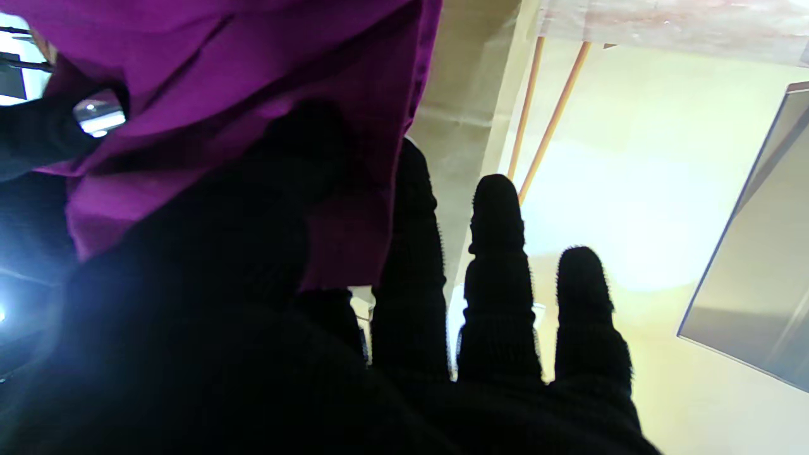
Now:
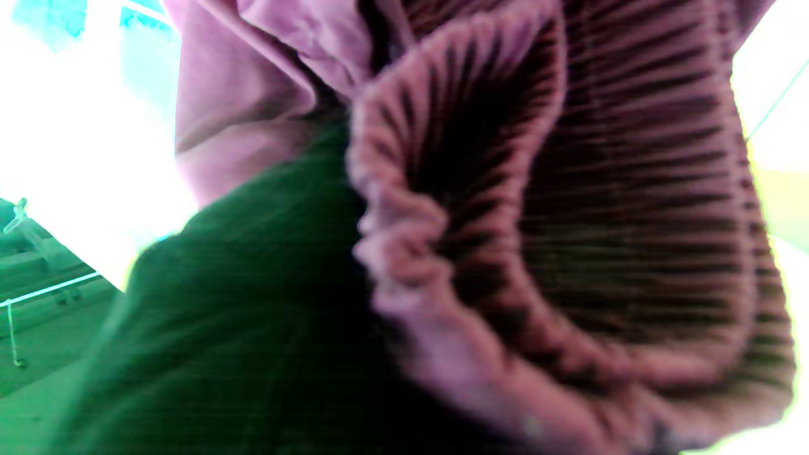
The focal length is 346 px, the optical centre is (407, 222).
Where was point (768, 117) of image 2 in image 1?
[705, 272]
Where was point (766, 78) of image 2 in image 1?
[695, 244]
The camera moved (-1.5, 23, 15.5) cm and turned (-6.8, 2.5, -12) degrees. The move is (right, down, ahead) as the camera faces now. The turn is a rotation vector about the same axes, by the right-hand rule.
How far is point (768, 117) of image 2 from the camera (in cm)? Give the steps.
Same point in image 1: (705, 272)
Lens distortion: too large to triangulate
Estimated depth ≈ 40.4 cm
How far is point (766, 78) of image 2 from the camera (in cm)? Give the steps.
Same point in image 1: (695, 244)
Lens distortion: too large to triangulate
Estimated depth ≈ 39.7 cm
